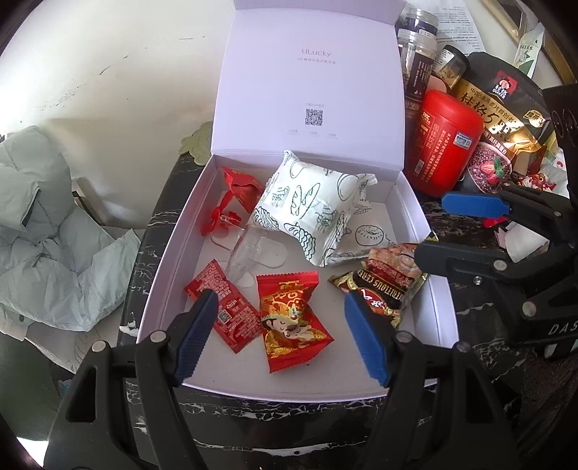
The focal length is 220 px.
Depth reading at the white box near (415, 217)? 19.8 cm
Depth reading at the point at (375, 65)? 19.9 cm
Depth reading at the red candy packet near (293, 318)? 15.6 cm
Depth reading at the point at (189, 256)? 18.7 cm
Depth reading at the point at (411, 262)? 15.5 cm
